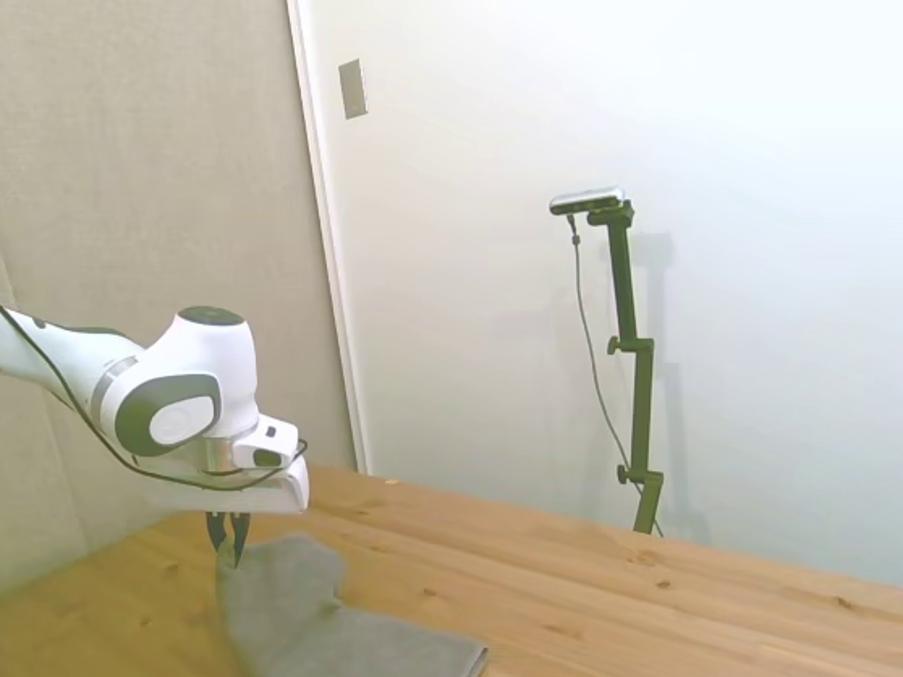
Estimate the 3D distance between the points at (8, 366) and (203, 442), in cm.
20.1
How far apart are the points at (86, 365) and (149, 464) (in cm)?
15.3
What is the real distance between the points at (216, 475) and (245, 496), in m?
0.050
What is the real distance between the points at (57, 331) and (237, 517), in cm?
30.0
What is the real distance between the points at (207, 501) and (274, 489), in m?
0.083
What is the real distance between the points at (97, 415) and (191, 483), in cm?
17.1
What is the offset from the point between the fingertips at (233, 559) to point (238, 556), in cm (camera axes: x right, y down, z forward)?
1.0, -0.9, -1.8
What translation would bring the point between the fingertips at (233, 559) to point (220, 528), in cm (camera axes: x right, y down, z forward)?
-0.7, -4.9, -3.8
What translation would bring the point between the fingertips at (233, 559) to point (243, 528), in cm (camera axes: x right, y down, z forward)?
2.1, -4.9, -3.8
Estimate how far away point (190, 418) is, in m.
0.630
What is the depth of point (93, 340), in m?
0.664
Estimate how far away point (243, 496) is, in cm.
76.2
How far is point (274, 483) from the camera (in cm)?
75.6
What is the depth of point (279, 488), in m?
0.756
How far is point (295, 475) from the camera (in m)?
0.739
